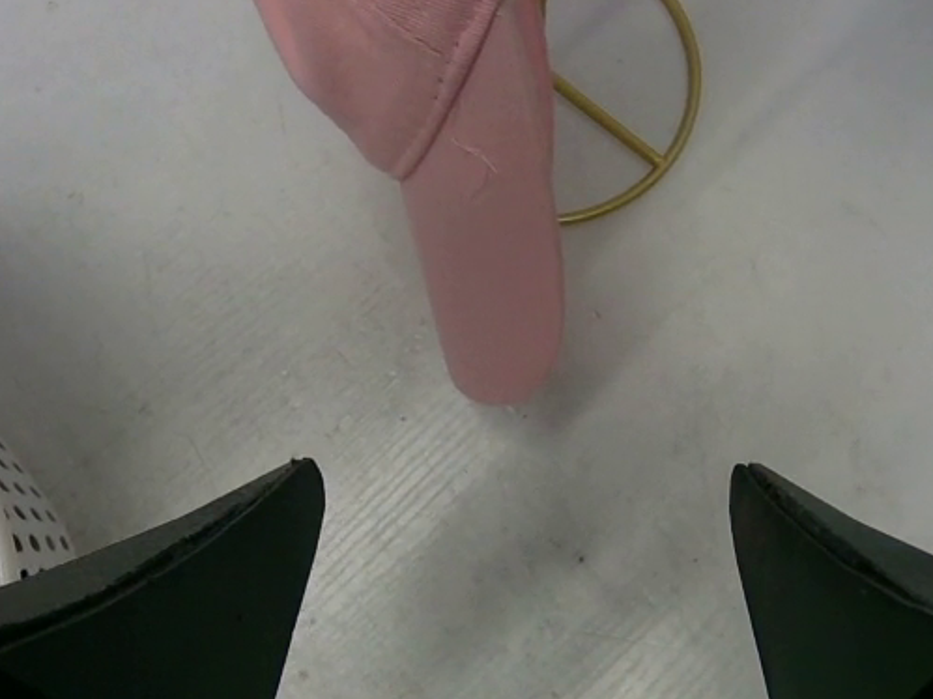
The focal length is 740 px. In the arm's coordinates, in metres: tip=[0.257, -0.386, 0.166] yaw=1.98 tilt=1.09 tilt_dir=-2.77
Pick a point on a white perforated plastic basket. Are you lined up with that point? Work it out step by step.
White perforated plastic basket: at (15, 539)
Where the gripper would land if it went straight down: (521, 510)
Error right in the picture ≈ -0.146 m
Error up in the picture ≈ -0.014 m
Picture right, in the arm's axes = (cos(yaw), sin(yaw)) = (cos(1.98), sin(1.98)) = (-0.398, 0.917)
Picture up, in the arm's axes = (-sin(yaw), cos(yaw)) = (-0.917, -0.398)
Move = error right * picture right + error up * picture up = -0.146 * (-0.398, 0.917) + (-0.014) * (-0.917, -0.398) = (0.071, -0.128) m
Target = tip + move = (0.257, -0.386) + (0.071, -0.128) = (0.328, -0.514) m
Length of the move = sqrt(0.071^2 + (-0.128)^2) = 0.146 m
Lined up (within 0.02 m)? 0.146 >= 0.02, so no
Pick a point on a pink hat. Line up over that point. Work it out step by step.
Pink hat: at (410, 34)
Where the gripper would land if it went straight down: (521, 510)
Error right in the picture ≈ -0.026 m
Error up in the picture ≈ 0.086 m
Picture right, in the arm's axes = (cos(yaw), sin(yaw)) = (cos(1.98), sin(1.98)) = (-0.398, 0.917)
Picture up, in the arm's axes = (-sin(yaw), cos(yaw)) = (-0.917, -0.398)
Move = error right * picture right + error up * picture up = -0.026 * (-0.398, 0.917) + 0.086 * (-0.917, -0.398) = (-0.069, -0.058) m
Target = tip + move = (0.257, -0.386) + (-0.069, -0.058) = (0.188, -0.444) m
Length of the move = sqrt((-0.069)^2 + (-0.058)^2) = 0.090 m
Lined up before the move (within 0.02 m)? 0.090 >= 0.02, so no
